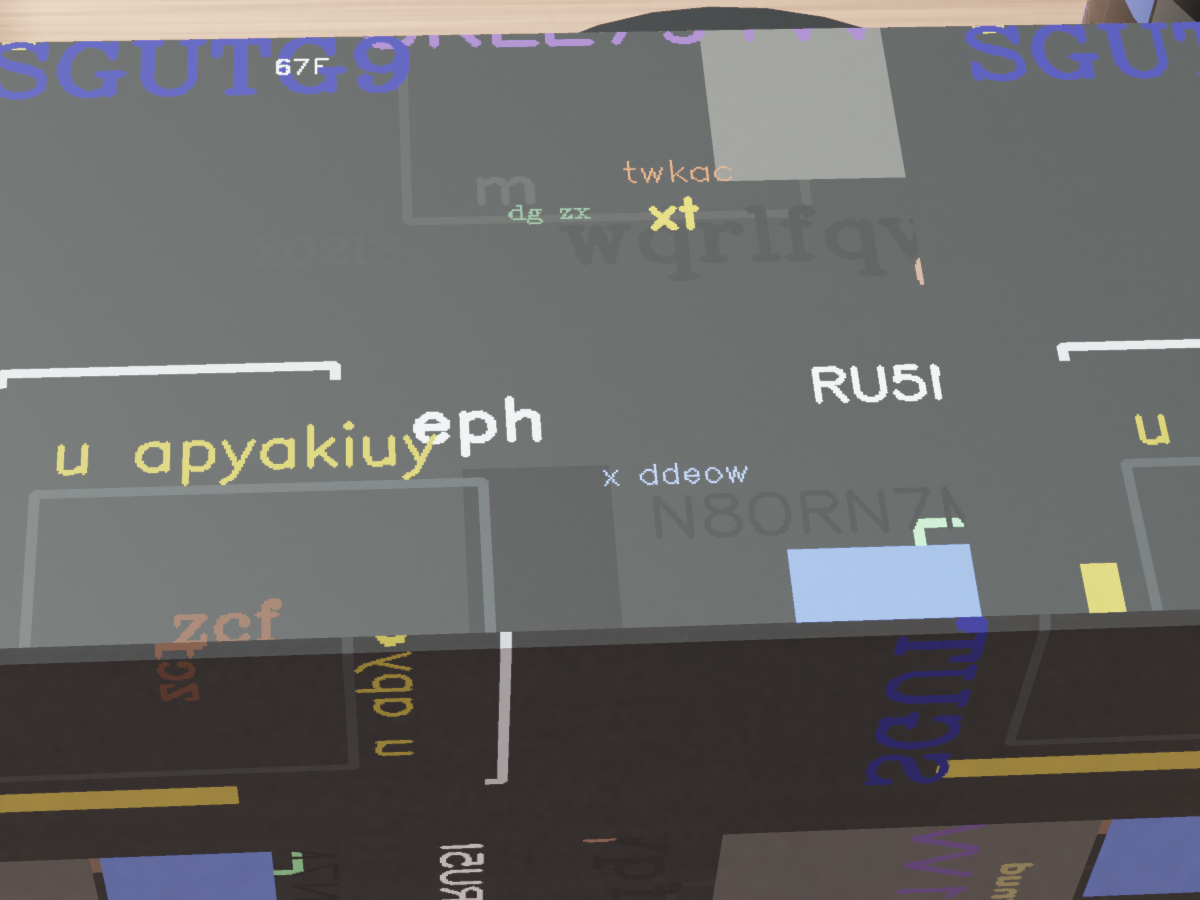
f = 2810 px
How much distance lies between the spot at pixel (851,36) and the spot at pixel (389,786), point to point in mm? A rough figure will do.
71
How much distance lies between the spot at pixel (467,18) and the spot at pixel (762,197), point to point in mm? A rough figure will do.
314
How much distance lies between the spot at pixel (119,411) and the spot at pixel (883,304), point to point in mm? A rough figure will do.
57
